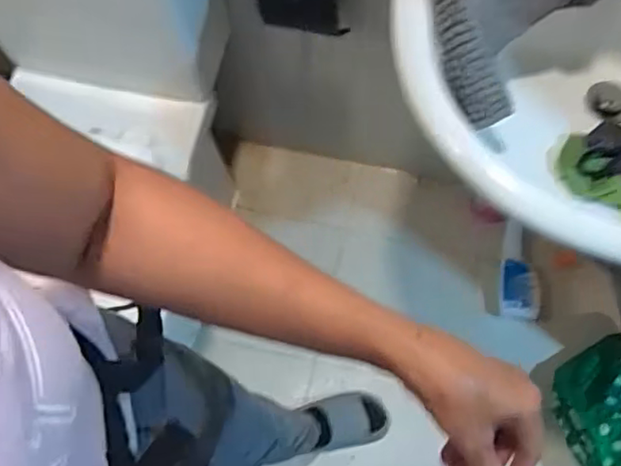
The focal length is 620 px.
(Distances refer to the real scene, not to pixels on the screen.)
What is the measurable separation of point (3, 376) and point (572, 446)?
3.877 ft

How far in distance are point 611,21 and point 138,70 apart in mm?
789

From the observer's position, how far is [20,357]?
0.727ft

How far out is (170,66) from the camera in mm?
1151

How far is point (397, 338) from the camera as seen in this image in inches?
13.47

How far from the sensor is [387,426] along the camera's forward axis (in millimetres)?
1189

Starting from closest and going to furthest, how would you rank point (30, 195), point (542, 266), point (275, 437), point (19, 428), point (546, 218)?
point (19, 428) → point (30, 195) → point (546, 218) → point (275, 437) → point (542, 266)

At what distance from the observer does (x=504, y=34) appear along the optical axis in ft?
2.138

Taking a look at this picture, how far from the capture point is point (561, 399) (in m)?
1.169

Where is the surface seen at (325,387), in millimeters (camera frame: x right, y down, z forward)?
(35, 319, 1253)

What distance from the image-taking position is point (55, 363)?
9.56 inches

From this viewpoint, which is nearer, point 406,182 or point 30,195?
point 30,195

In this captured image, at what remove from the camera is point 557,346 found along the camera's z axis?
3.955ft

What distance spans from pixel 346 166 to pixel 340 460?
25.48 inches

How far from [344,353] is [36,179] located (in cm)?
18.3

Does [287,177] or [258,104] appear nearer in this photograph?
[258,104]

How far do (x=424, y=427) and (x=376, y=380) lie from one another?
13.9 cm

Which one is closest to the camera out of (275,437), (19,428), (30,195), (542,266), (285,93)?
(19,428)

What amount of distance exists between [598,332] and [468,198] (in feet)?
1.308

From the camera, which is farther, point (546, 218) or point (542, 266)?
point (542, 266)

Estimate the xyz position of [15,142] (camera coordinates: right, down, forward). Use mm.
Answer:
(-125, -37, 295)

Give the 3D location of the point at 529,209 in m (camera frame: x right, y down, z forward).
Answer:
(0.206, -0.022, 0.562)

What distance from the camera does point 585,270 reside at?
4.242ft
